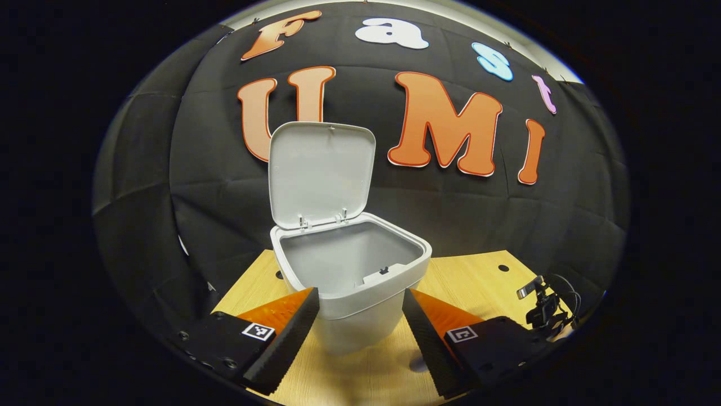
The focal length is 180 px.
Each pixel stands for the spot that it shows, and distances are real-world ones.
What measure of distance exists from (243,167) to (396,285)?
553 millimetres

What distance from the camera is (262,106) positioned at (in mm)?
385

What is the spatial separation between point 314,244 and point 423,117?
44.2cm

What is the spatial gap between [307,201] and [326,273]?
0.22 metres

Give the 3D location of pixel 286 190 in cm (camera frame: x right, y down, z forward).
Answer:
(-12.6, -3.7, 28.7)

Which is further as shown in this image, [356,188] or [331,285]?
[331,285]

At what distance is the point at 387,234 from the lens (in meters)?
0.36

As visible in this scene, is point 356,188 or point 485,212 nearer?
point 356,188

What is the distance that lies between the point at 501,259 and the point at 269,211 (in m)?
0.99

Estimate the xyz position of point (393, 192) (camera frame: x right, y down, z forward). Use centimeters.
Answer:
(9.3, -5.6, 50.9)

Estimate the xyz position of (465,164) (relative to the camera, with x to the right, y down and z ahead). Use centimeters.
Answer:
(30.9, -15.0, 45.6)

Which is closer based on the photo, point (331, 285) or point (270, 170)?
point (270, 170)

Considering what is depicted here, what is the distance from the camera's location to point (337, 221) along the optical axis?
1.232 feet

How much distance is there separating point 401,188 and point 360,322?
40.4 cm

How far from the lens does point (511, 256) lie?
2.063 feet

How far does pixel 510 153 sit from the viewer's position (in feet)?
1.42

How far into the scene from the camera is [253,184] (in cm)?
49.9

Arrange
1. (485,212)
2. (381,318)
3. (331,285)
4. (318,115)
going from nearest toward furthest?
1. (381,318)
2. (318,115)
3. (331,285)
4. (485,212)

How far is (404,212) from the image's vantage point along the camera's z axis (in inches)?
21.48

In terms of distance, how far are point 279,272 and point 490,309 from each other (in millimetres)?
733

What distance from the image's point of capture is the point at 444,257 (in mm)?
679

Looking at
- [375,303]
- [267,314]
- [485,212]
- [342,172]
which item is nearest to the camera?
[267,314]

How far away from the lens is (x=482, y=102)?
0.36 m
